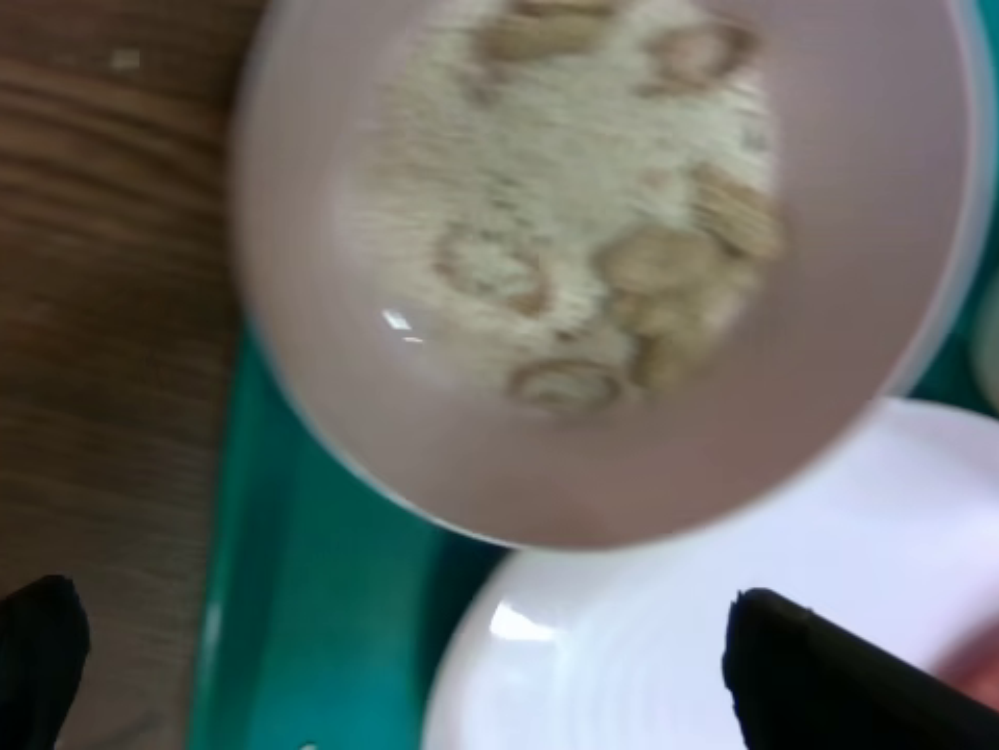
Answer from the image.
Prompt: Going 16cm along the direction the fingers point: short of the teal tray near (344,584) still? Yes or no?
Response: no

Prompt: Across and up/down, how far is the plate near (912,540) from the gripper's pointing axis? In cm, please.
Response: right by 13.3cm, then down by 4.3cm

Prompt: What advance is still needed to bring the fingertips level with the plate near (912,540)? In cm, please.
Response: 6.8cm

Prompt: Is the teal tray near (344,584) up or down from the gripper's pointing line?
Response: down

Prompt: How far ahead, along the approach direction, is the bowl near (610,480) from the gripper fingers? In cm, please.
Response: 4.5cm

